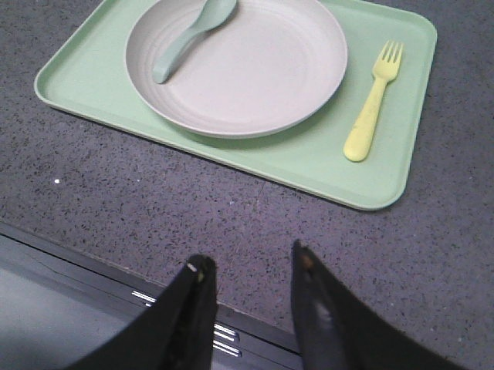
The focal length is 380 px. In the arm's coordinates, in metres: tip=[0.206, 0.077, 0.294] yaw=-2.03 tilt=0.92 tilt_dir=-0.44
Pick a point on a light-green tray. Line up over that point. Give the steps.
Light-green tray: pixel (82, 81)
Where the gripper would land: (261, 358)
Offset right in the picture ≈ -0.179 m
Offset up in the picture ≈ 0.267 m
Picture right, in the arm's axes = (cos(yaw), sin(yaw)) = (cos(-2.03), sin(-2.03)) = (-0.443, -0.896)
Picture up, in the arm's axes = (-sin(yaw), cos(yaw)) = (0.896, -0.443)
Move = offset right × picture right + offset up × picture up = -0.179 × (-0.443, -0.896) + 0.267 × (0.896, -0.443) = (0.319, 0.042) m
Target = tip + move = (0.206, 0.077) + (0.319, 0.042) = (0.525, 0.119) m
Distance to move = √(0.319² + 0.042²) = 0.322 m
Lined up before moving (within 0.02 m)? 0.322 ≥ 0.02, so no
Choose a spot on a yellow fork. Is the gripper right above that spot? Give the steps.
Yellow fork: pixel (384, 71)
Where the gripper would land: (261, 358)
Offset right in the picture ≈ 0.139 m
Offset up in the picture ≈ 0.272 m
Picture right, in the arm's axes = (cos(yaw), sin(yaw)) = (cos(-2.03), sin(-2.03)) = (-0.443, -0.896)
Picture up, in the arm's axes = (-sin(yaw), cos(yaw)) = (0.896, -0.443)
Move = offset right × picture right + offset up × picture up = 0.139 × (-0.443, -0.896) + 0.272 × (0.896, -0.443) = (0.182, -0.245) m
Target = tip + move = (0.206, 0.077) + (0.182, -0.245) = (0.388, -0.168) m
Distance to move = √(0.182² + (-0.245)²) = 0.305 m
Lined up (within 0.02 m)? 0.305 ≥ 0.02, so no
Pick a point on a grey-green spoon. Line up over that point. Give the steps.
Grey-green spoon: pixel (210, 15)
Where the gripper would land: (261, 358)
Offset right in the picture ≈ -0.046 m
Offset up in the picture ≈ 0.352 m
Picture right, in the arm's axes = (cos(yaw), sin(yaw)) = (cos(-2.03), sin(-2.03)) = (-0.443, -0.896)
Picture up, in the arm's axes = (-sin(yaw), cos(yaw)) = (0.896, -0.443)
Move = offset right × picture right + offset up × picture up = -0.046 × (-0.443, -0.896) + 0.352 × (0.896, -0.443) = (0.336, -0.115) m
Target = tip + move = (0.206, 0.077) + (0.336, -0.115) = (0.542, -0.038) m
Distance to move = √(0.336² + (-0.115)²) = 0.355 m
Lined up before moving (within 0.02 m)? 0.355 ≥ 0.02, so no
